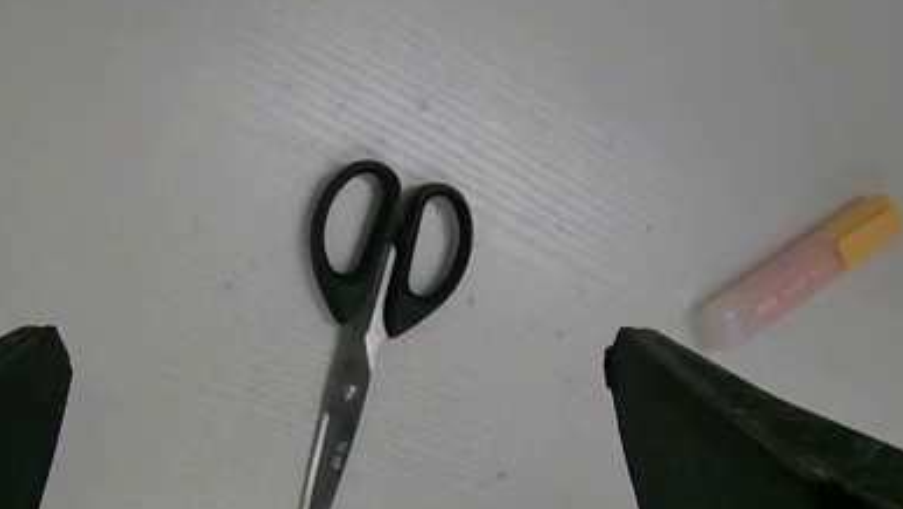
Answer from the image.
fingertip-to-scissors at (374,302) distance: 19.8 centimetres.
side shift to align with the pink-orange marker at (836,246): 21.8 centimetres right.
jaw tips to the pink-orange marker at (836,246) forward along the gripper's axis: 17.8 centimetres.
